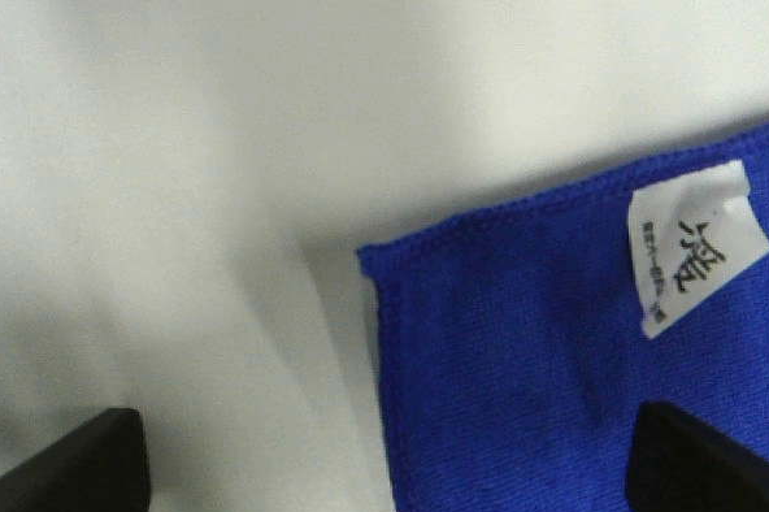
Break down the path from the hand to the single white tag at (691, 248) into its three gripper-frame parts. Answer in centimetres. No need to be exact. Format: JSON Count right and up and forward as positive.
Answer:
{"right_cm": 6, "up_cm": 4, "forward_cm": 1}
